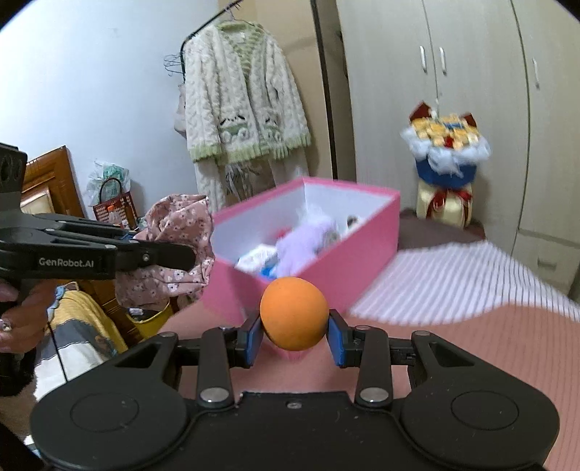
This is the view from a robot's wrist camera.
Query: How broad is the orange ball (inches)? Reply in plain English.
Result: The orange ball: about 1.3 inches.
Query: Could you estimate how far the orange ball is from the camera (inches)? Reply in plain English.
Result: Approximately 4.8 inches.
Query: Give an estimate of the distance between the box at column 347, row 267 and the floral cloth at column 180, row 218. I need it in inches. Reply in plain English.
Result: approx 7.8 inches
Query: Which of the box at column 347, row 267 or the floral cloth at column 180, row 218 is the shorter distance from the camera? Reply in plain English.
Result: That would be the floral cloth.
